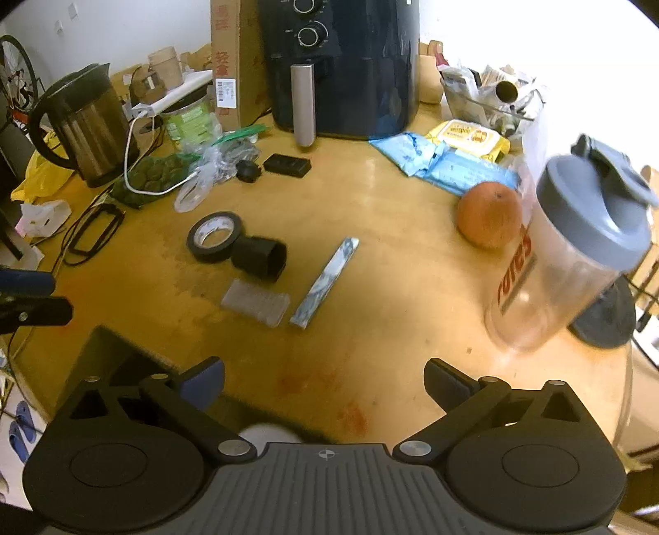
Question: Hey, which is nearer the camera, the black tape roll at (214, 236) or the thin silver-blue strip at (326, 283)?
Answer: the thin silver-blue strip

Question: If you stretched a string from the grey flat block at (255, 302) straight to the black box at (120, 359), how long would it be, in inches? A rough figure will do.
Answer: 6 inches

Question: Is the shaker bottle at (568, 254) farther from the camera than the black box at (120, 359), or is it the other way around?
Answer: the black box

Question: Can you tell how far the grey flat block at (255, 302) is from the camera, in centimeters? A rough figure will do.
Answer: 31 centimeters

